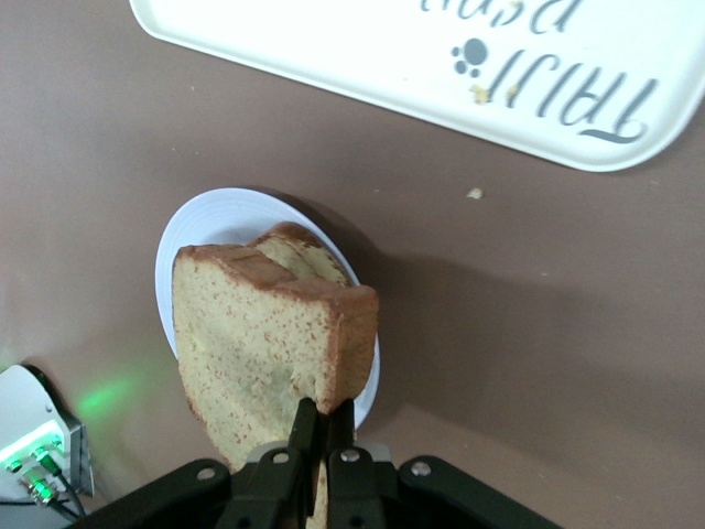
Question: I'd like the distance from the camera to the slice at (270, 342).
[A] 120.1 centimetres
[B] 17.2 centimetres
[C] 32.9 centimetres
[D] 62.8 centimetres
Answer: B

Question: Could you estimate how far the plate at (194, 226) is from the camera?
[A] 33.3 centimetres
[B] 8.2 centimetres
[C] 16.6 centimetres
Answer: A

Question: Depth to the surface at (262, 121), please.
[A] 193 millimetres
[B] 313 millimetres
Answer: B

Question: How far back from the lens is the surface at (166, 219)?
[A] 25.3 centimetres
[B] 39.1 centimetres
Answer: B

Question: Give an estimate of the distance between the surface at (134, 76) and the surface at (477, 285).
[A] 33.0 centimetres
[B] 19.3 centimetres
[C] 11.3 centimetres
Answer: A

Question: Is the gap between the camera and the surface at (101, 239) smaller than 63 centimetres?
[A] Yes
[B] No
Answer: A

